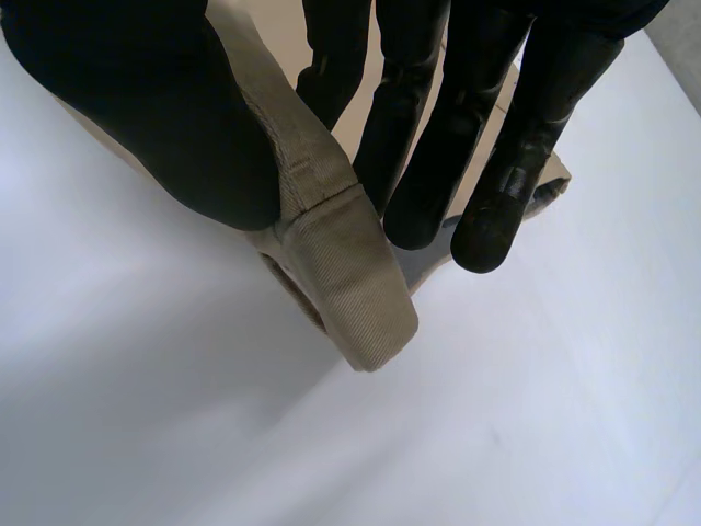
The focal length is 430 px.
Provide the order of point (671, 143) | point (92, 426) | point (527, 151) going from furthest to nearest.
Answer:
point (671, 143) > point (92, 426) > point (527, 151)

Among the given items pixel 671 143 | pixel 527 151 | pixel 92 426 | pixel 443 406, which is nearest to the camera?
pixel 527 151

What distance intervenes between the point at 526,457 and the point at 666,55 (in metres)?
0.699

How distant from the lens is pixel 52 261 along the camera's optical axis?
0.205m

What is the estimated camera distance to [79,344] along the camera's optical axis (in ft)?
0.650

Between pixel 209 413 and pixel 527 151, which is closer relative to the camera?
pixel 527 151

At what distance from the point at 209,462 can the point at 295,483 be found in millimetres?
44

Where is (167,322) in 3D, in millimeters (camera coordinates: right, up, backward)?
(-91, -32, -218)

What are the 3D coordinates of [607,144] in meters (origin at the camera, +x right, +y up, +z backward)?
(0.296, 0.131, -0.487)

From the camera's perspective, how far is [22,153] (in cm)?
21.7

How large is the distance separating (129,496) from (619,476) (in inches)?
12.56

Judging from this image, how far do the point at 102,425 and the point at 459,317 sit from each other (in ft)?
0.711

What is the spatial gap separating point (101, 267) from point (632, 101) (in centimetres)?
65.2

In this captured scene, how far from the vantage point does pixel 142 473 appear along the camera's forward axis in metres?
0.191

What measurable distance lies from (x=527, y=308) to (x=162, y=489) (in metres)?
0.267

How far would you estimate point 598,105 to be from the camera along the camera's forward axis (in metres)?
0.517

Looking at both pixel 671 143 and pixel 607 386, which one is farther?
pixel 671 143

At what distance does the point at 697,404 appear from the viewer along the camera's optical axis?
14.93 inches

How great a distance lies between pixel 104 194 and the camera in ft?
0.746

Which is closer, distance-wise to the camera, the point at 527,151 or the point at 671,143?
the point at 527,151

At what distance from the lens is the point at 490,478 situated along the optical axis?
10.30 inches

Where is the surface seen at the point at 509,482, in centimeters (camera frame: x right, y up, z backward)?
(10.2, -13.9, -26.6)

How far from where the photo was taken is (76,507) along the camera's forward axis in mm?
178
